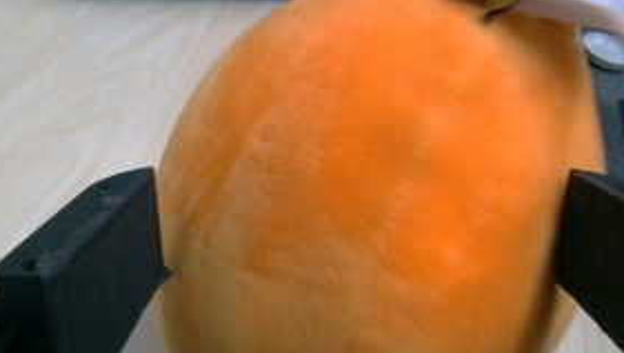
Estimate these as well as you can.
* **distance from the point at [198, 125] to the point at [296, 21] (cm):** 2.8
* **line length the point at [234, 134] to the point at [569, 94] (cm):** 7.5
* **dist the point at [534, 152] to the point at [240, 9] (cm):** 23.8
* **camera range to the point at [240, 9] (cm):** 28.8
* **the point at [534, 152] camera range (cm):** 8.7
* **measured depth of the point at [234, 134] (cm):** 10.3
* **the point at [198, 125] depth (cm):** 9.6
